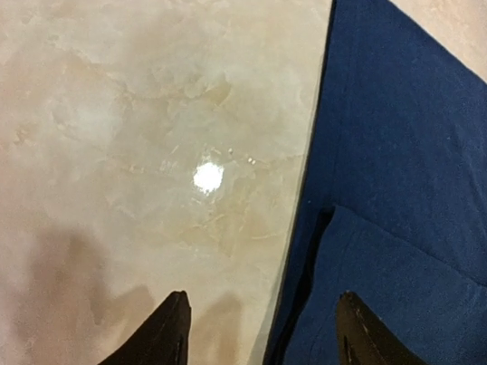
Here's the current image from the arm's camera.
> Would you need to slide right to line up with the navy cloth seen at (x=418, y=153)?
yes
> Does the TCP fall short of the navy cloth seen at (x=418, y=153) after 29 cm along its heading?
no
